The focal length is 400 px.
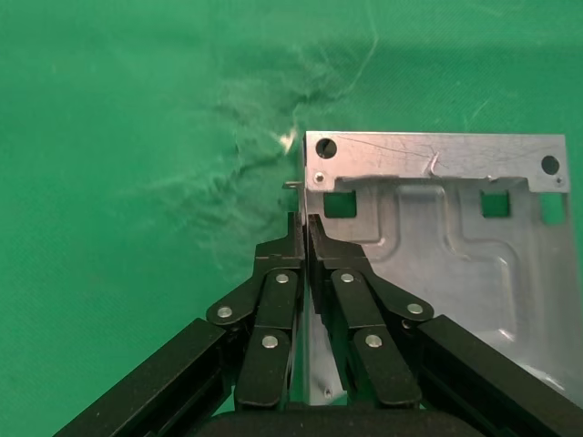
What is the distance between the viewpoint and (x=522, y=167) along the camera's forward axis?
16.0cm

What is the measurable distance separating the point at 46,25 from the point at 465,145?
19.4 centimetres

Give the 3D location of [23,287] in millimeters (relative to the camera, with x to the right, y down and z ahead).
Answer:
(-116, 30, 168)

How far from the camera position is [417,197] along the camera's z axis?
0.555 ft

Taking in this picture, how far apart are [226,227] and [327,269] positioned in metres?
0.07

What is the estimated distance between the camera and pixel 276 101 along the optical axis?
0.617ft

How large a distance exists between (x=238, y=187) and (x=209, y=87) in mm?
50

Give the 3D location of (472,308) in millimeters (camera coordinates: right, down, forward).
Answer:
(74, 37, 163)

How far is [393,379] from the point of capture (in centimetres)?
7.9

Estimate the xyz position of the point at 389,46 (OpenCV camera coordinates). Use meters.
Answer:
(0.048, -0.085, 0.197)

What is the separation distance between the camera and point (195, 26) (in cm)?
18.7

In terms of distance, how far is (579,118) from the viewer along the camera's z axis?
202 mm

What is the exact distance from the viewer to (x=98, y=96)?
0.594 ft

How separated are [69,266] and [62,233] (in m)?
0.01

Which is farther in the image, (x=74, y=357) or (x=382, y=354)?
(x=74, y=357)

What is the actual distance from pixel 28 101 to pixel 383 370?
0.616 feet

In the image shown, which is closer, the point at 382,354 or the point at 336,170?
the point at 382,354

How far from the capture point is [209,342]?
9.0 cm

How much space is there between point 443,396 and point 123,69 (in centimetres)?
18.3

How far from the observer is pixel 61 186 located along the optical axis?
0.572ft
